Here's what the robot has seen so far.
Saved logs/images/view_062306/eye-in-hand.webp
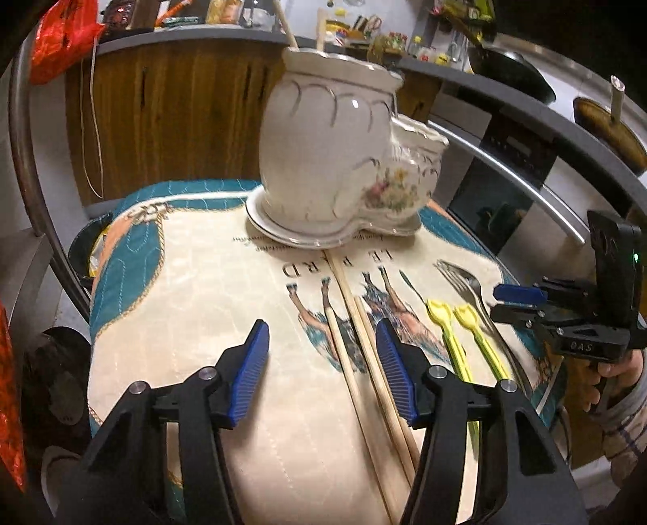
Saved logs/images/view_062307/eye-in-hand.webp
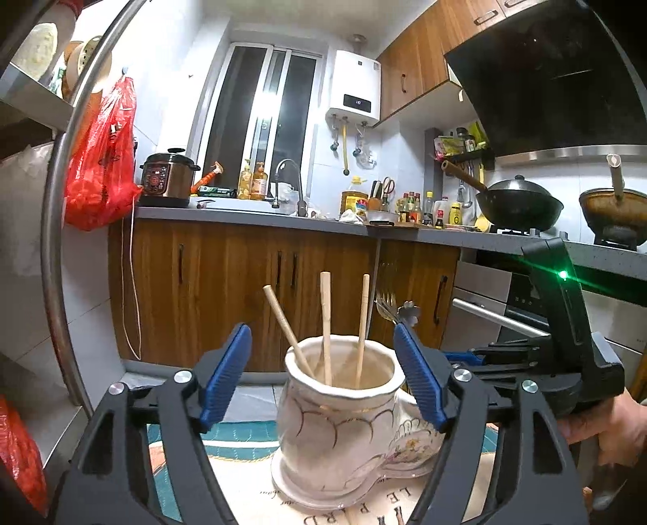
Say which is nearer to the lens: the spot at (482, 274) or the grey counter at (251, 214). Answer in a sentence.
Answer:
Pretty sure it's the spot at (482, 274).
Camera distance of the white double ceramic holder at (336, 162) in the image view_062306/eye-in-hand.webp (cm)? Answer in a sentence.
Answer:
The white double ceramic holder at (336, 162) in the image view_062306/eye-in-hand.webp sits about 14.4 cm away.
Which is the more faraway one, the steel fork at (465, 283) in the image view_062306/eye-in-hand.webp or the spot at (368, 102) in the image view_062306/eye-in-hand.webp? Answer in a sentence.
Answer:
The steel fork at (465, 283) in the image view_062306/eye-in-hand.webp is the farther one.
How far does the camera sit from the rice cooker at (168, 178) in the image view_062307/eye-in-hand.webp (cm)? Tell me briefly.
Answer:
Approximately 90.5 cm.
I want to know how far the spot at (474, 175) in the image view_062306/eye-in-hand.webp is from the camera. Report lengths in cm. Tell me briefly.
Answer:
50.2 cm, roughly.
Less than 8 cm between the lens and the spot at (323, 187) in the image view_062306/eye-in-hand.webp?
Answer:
No.
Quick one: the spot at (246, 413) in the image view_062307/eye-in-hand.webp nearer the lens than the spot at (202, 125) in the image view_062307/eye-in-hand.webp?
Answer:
Yes.
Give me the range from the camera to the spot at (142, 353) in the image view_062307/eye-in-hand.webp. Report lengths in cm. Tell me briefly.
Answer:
Approximately 88.0 cm.
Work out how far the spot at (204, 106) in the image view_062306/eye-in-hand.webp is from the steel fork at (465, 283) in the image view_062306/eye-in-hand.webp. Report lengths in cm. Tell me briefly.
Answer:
98.9 cm or so.
